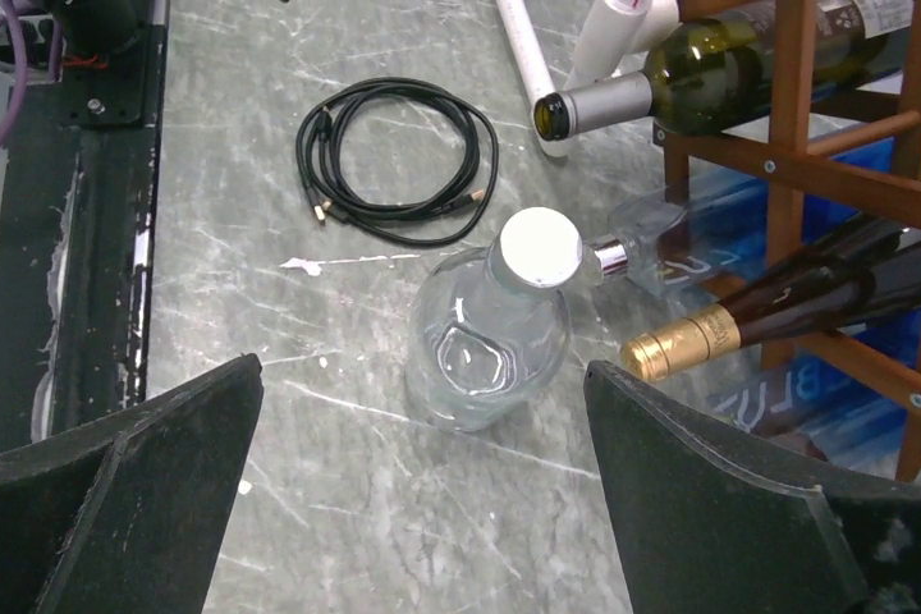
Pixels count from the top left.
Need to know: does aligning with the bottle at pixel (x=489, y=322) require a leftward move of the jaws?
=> nope
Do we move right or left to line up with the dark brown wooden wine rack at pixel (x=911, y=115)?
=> right
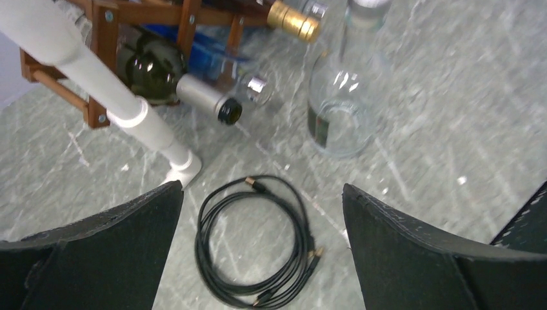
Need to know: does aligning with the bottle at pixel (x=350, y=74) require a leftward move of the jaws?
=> nope
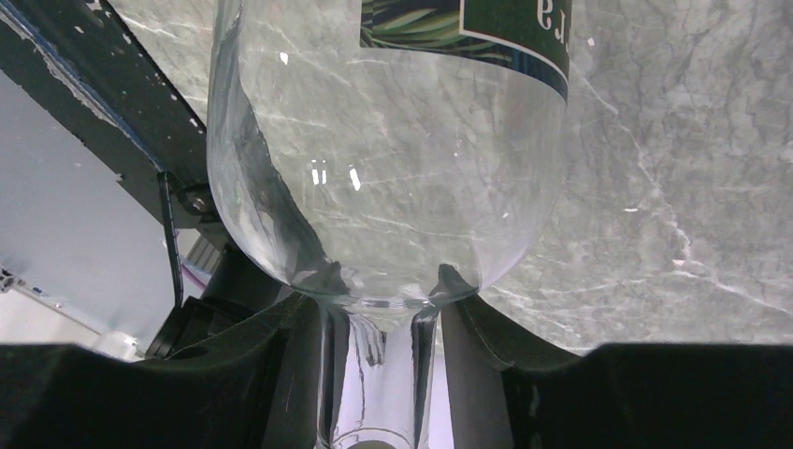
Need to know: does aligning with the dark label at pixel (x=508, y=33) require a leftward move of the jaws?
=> nope
